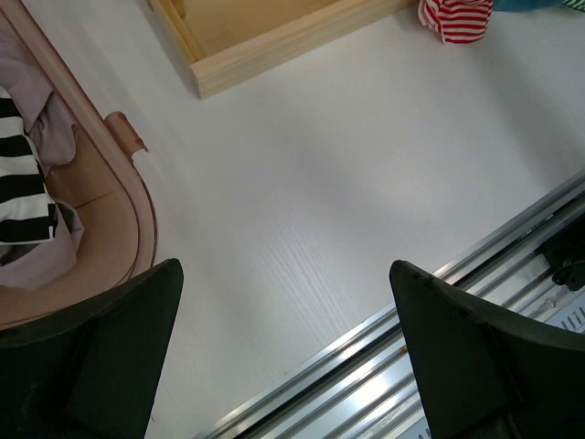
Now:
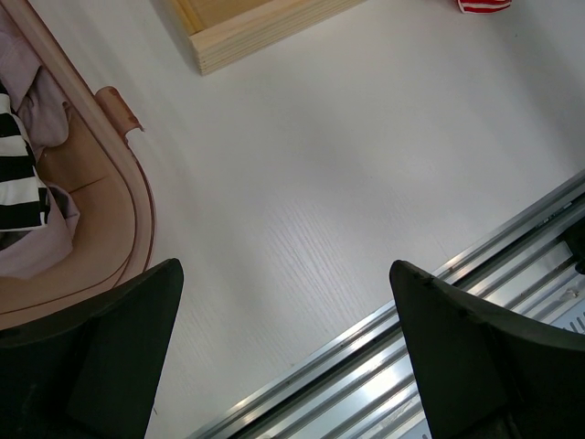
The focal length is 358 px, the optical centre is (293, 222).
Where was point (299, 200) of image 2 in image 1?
[291, 216]
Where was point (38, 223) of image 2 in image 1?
[47, 236]
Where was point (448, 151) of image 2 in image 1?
[431, 169]
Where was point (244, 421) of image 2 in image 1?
[237, 430]
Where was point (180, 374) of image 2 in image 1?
[177, 382]
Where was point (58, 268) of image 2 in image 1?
[62, 279]
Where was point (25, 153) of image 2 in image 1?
[36, 171]
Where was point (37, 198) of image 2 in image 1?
[46, 213]
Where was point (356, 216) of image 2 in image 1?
[346, 230]
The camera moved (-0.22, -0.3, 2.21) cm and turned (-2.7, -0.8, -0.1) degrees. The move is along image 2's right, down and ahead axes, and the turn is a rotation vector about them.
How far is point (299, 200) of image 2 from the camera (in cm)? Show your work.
In image 1: (291, 216)
Lens distortion: small
Without the rotation = (291, 216) rotated by (2.7, 0.8, 0.1) degrees = (296, 199)
Parallax in x = 296 - 299 = -3 px, too small to triangulate
Estimated depth ≈ 38.2 cm
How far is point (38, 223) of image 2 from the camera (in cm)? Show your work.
In image 1: (47, 236)
Lens distortion: small
Without the rotation = (47, 236) rotated by (2.7, 0.8, 0.1) degrees = (54, 219)
Parallax in x = 54 - 38 = 16 px
Pixels from centre = 54 - 293 = -239 px
Depth = (focal length · move right - pixels from centre · move ahead) / parallax = (358 · (-0.22) - (-239) · 2.21) / 16 = (-78.76 - (-528.19)) / 16 = 449.43 / 16 = 28.1 cm
